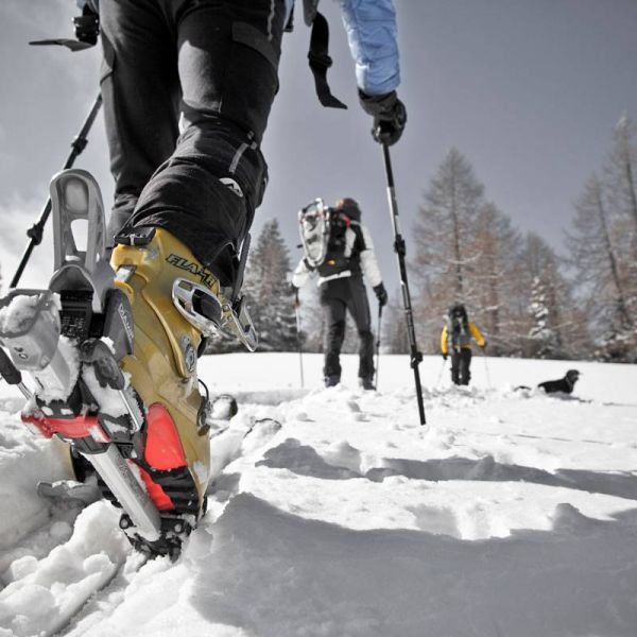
distance camera the snowshoe strapped to backpack at 325,238

4.06 m

how far is it the person in black jacket at 347,288 to the snowshoe strapped to backpack at 325,238

0.42 m

Please tell me the depth of the person in black jacket at 347,288 as seen from the camera.

4.03 m

So which is further, the spot at 173,337 or the spot at 336,272?

the spot at 336,272

If you measured straight from the spot at 173,337 to the spot at 336,272 with a ruler, what would you get?

2.95 m

Can you tell how far the spot at 260,109 is from the camera?

1.37 m

Tell me if the spot at 206,71 is nearer to the camera than 0.88 m.

no

